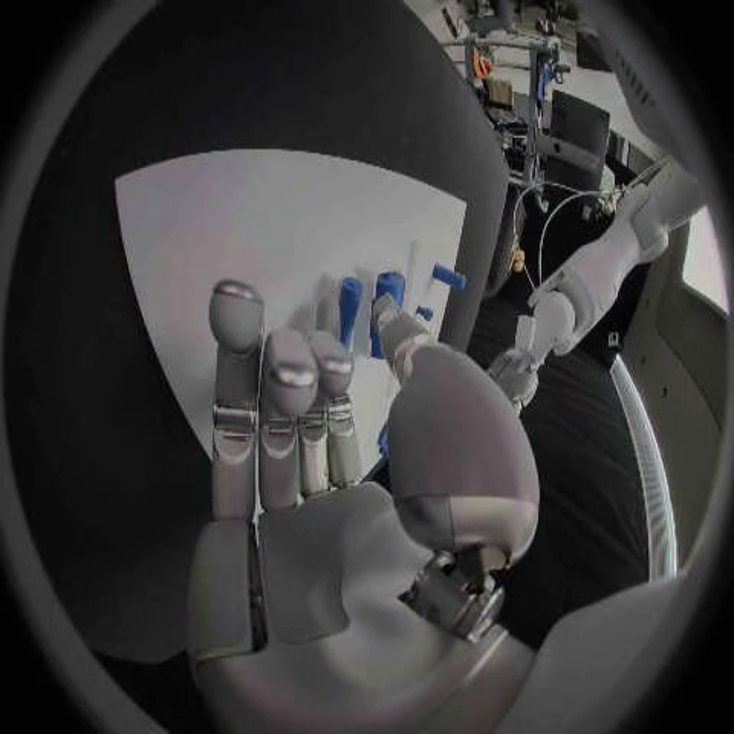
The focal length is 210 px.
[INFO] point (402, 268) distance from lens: 20.0 cm
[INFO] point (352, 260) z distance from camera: 15.1 cm
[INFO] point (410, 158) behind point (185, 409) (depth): 5.5 cm
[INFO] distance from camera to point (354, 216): 13.5 cm
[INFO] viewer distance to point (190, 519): 12.2 cm
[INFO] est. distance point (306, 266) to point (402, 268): 11.1 cm
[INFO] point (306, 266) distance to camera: 12.6 cm
